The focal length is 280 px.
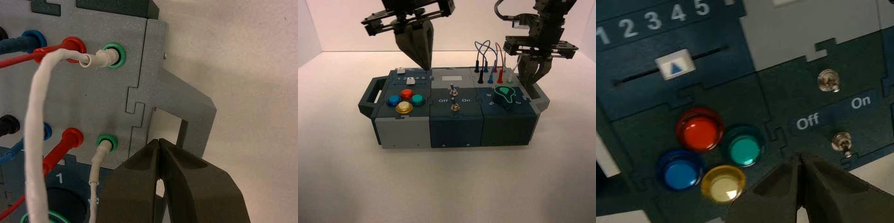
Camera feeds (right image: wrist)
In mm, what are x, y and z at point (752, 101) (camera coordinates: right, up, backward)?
(6, 7, -198)

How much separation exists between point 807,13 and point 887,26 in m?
0.065

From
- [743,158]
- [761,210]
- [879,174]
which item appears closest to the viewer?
[761,210]

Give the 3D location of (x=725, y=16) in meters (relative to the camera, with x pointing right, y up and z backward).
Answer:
(-0.011, 0.060, -0.179)

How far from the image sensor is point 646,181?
0.203m

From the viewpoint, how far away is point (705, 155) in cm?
20.5

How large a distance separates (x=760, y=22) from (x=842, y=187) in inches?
5.02

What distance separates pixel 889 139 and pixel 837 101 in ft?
0.213

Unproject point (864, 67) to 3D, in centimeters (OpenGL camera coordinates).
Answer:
(9.2, 3.4, -20.3)

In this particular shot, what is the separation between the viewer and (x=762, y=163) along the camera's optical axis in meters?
0.213

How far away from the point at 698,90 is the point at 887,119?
15.5cm

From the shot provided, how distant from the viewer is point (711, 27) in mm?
179

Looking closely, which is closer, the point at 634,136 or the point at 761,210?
the point at 761,210

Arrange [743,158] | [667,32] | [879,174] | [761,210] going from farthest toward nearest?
[879,174], [743,158], [667,32], [761,210]

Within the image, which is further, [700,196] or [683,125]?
[700,196]

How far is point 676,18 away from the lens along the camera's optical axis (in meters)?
0.175

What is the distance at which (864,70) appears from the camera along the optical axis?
0.204m

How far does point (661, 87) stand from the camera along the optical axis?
0.610 ft

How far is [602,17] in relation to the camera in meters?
0.169

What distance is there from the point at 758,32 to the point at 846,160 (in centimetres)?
12.8

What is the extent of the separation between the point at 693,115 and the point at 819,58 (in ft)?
0.317

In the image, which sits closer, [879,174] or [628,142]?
[628,142]

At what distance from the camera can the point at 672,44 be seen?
0.179 metres
